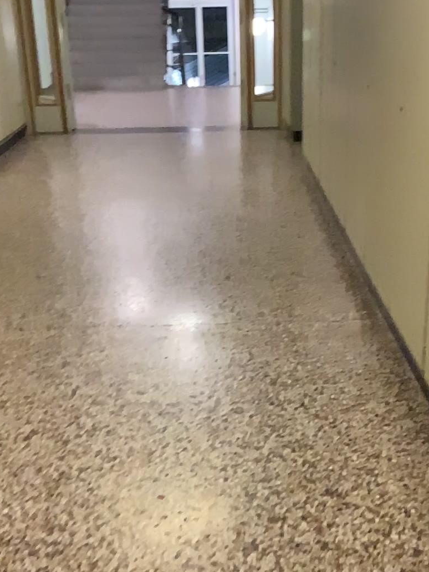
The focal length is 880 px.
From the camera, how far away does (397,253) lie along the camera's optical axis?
3.38 meters

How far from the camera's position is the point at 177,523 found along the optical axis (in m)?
2.47

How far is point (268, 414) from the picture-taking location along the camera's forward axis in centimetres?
308

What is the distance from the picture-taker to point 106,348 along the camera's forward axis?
12.2ft

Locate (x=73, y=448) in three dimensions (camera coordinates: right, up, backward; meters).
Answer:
(-0.47, -0.54, -2.91)

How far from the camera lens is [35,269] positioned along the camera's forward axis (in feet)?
15.7

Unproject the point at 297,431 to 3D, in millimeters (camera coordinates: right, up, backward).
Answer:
(282, -494, -2957)

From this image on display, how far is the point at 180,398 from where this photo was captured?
10.7ft

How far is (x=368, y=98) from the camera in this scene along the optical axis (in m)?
3.99

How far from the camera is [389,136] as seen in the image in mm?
3521

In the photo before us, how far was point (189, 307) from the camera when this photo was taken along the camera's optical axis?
163 inches
